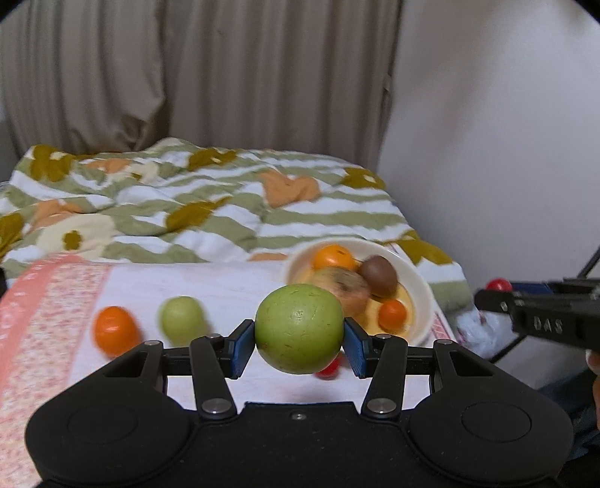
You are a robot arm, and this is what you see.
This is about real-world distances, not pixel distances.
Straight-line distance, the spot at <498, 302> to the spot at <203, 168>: 111 centimetres.
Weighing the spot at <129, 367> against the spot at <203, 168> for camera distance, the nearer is the spot at <129, 367>.
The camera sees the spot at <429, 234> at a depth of 101 centimetres.
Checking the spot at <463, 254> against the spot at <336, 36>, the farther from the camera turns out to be the spot at <336, 36>.
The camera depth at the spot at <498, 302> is 16 centimetres.
